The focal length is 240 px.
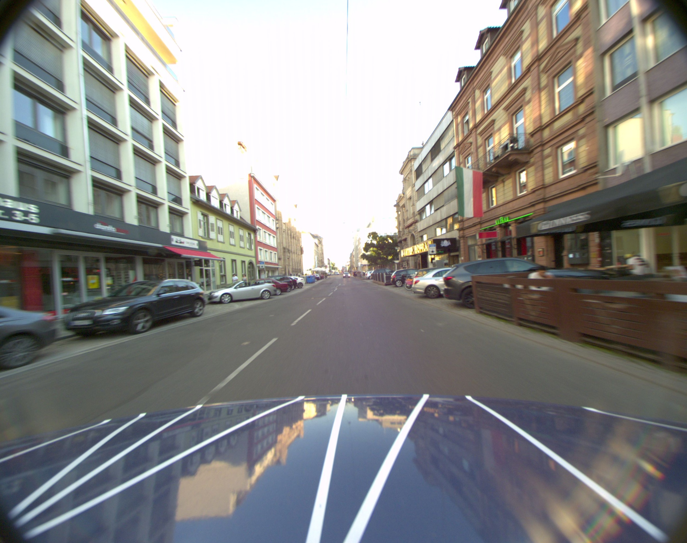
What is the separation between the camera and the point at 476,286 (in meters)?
7.24

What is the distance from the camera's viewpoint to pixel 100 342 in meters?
7.13

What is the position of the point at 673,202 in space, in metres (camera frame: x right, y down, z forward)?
(3.84, -0.84, 2.82)

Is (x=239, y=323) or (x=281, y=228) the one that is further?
(x=281, y=228)

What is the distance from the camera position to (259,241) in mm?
34702

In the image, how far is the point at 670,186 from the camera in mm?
3311

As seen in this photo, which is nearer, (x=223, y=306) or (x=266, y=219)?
(x=223, y=306)

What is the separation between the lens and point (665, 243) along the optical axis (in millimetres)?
10062

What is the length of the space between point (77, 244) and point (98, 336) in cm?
698

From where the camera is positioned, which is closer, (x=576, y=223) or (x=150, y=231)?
(x=576, y=223)

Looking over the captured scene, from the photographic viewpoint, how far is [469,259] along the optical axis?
22.0 metres

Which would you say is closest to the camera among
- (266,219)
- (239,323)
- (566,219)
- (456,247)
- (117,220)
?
(566,219)

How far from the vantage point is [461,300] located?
844 cm

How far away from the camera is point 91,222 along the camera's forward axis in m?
10.4

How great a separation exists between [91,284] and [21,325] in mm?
11480

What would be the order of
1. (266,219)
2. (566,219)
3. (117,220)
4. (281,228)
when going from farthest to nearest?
(281,228)
(266,219)
(117,220)
(566,219)

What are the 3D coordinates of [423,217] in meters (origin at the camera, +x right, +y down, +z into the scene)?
(10.77, -7.78, 33.08)

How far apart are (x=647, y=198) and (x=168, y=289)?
40.3 feet

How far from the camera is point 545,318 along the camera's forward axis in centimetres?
487

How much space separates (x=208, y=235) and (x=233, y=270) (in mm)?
6136

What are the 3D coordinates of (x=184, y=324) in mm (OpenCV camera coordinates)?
(-6256, 1958, 9393)

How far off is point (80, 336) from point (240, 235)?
23537 mm

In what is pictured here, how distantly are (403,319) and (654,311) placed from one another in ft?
18.2
